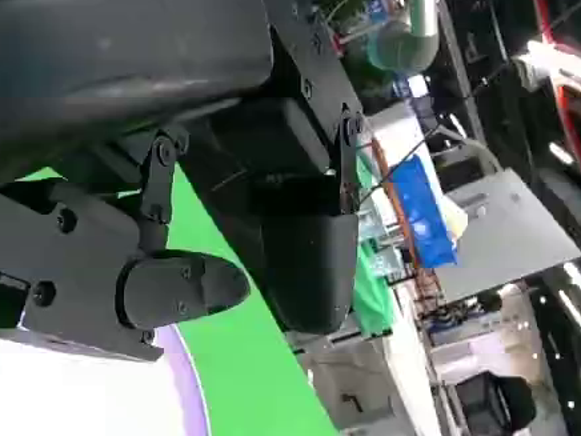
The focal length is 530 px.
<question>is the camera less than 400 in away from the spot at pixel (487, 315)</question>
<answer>Yes</answer>
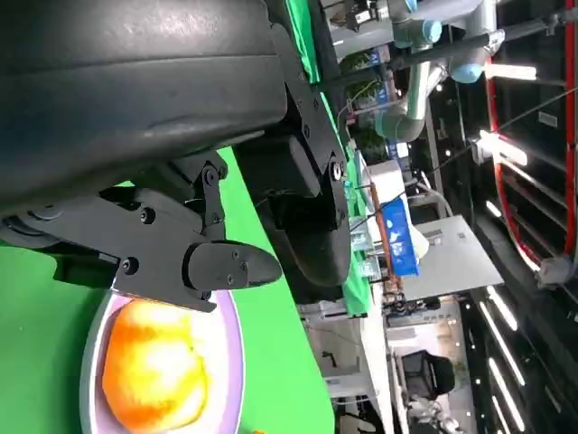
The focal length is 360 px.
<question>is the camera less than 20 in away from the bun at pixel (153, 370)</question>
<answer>Yes</answer>
